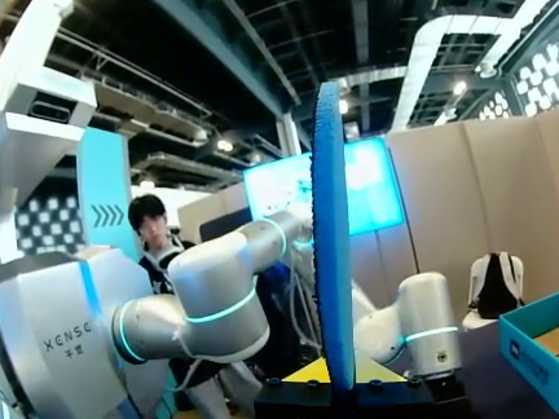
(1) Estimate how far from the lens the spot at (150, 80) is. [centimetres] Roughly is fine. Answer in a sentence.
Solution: From the viewpoint of this photo, the spot at (150, 80) is 347cm away.
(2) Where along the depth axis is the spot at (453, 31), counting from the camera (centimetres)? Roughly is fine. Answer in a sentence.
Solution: The camera is separated from the spot at (453, 31) by 299cm.
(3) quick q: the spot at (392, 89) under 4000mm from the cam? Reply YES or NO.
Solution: NO
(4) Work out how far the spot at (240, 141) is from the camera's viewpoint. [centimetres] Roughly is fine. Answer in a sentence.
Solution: The camera is separated from the spot at (240, 141) by 574cm.
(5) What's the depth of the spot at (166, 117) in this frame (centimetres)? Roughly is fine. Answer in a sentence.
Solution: Looking through the camera, the spot at (166, 117) is about 434cm away.
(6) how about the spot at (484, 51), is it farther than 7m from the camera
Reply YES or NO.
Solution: NO
